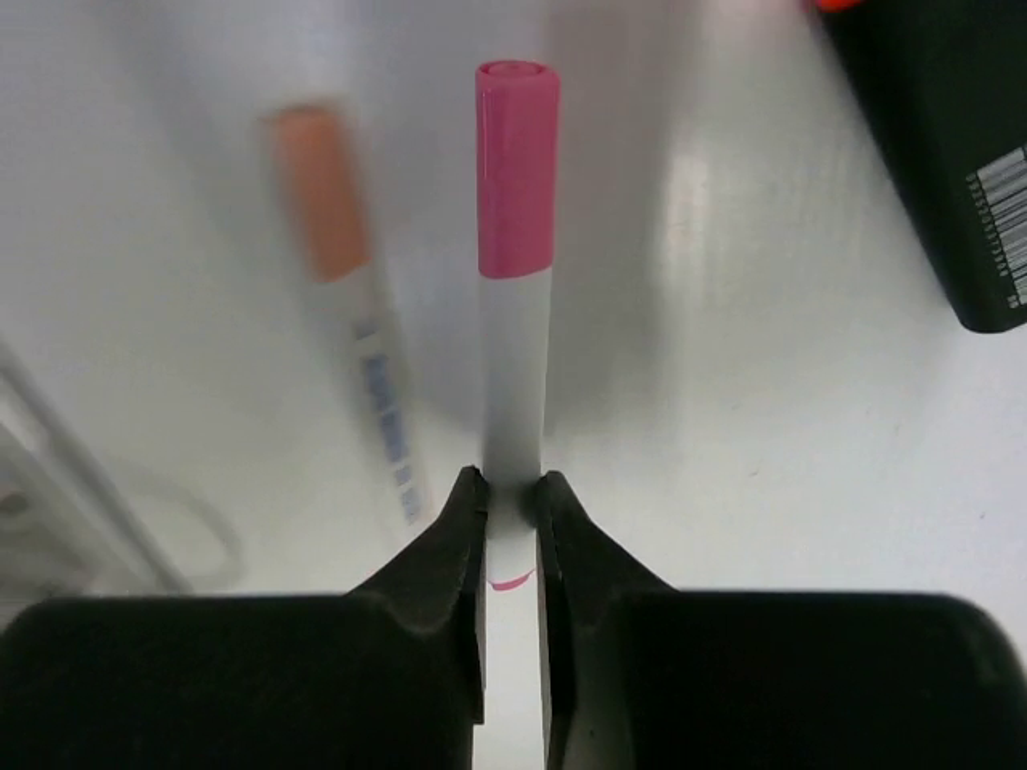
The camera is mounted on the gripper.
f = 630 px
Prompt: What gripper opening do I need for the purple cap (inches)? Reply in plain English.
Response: I'd estimate 0.5 inches.

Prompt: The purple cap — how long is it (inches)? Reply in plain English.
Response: I'd say 1.3 inches.

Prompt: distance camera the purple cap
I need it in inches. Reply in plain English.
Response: It's roughly 3.5 inches from the lens.

